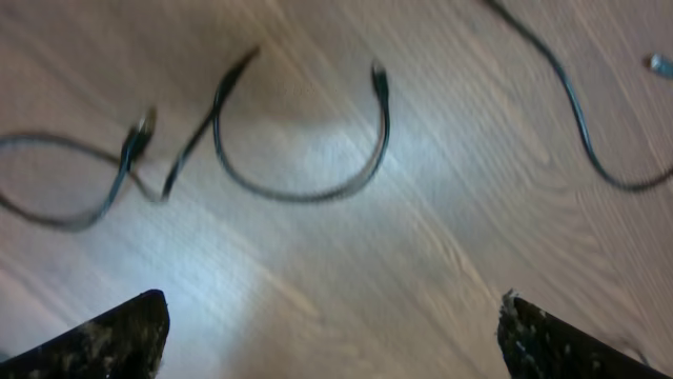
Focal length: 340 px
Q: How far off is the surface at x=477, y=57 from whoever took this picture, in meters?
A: I'd estimate 0.301 meters.
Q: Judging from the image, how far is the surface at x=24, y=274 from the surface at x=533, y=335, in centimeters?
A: Best guess: 41.8 centimeters.
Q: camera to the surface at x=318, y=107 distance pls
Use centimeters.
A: The camera is 30.0 centimeters from the surface at x=318, y=107.
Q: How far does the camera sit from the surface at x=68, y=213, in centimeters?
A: 30.5 centimeters from the camera.
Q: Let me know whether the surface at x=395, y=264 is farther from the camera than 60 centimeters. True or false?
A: false
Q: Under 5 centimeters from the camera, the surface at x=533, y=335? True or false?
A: false
